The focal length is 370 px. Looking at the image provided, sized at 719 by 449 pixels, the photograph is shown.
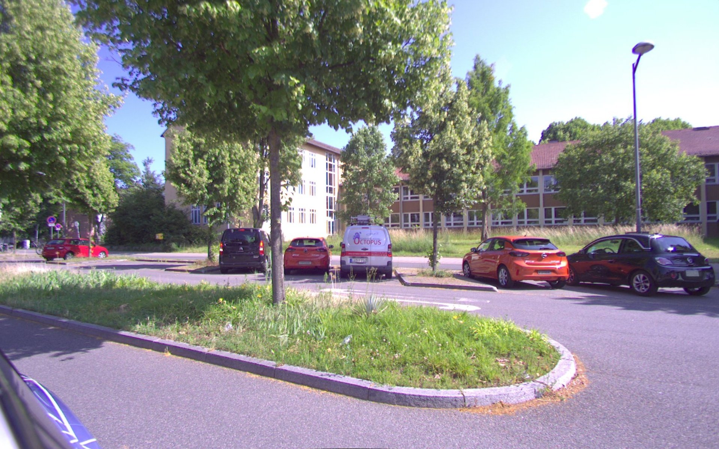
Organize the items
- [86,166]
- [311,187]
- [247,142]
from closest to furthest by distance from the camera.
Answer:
[247,142] < [86,166] < [311,187]

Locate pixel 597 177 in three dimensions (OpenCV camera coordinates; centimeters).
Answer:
(1737, -319, 2668)

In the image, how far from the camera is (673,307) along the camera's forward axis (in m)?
7.07

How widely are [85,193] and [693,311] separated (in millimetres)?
26873

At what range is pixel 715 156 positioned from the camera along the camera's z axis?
3572cm

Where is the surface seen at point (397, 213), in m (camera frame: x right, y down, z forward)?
(5.95, -1.34, 50.43)

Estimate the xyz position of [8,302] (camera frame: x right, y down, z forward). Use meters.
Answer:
(-6.64, 1.48, 7.18)

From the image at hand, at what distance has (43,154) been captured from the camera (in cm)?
1040

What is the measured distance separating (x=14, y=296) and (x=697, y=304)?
13975mm

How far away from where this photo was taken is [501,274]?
1043cm

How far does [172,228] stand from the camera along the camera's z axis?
3341cm

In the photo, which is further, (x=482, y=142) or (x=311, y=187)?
(x=311, y=187)

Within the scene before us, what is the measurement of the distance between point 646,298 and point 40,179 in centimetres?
1791

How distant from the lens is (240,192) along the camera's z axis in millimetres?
17563

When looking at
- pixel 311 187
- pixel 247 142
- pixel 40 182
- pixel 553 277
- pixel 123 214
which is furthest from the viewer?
pixel 311 187

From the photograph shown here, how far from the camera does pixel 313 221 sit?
4852cm

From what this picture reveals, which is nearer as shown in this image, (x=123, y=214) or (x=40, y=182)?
(x=40, y=182)

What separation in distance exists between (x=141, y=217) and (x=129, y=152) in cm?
2593

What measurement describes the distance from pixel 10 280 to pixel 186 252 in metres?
22.5

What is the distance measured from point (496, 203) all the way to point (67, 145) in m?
25.1

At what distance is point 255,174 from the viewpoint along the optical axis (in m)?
18.4

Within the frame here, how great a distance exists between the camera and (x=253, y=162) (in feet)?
60.0

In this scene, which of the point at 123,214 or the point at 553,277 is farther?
the point at 123,214
